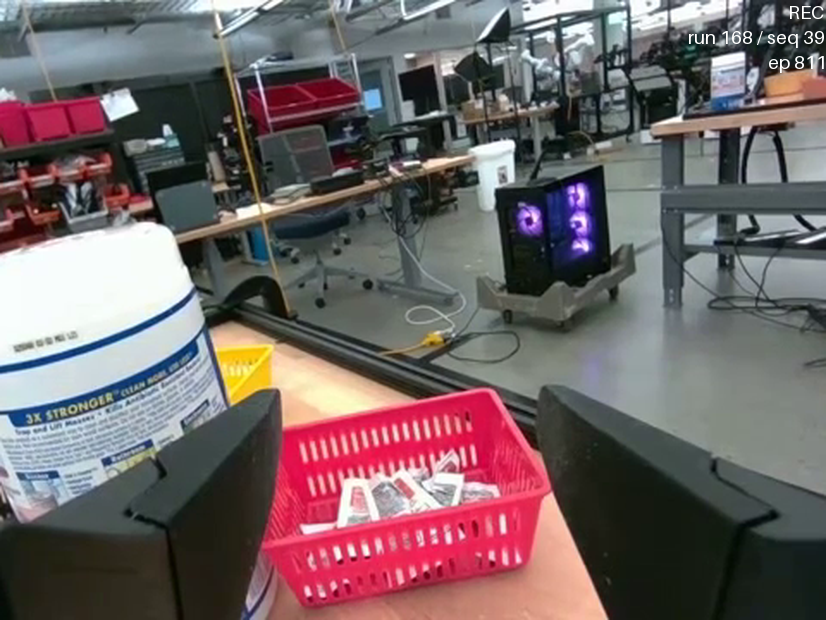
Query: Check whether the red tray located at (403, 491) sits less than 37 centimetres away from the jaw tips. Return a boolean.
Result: True
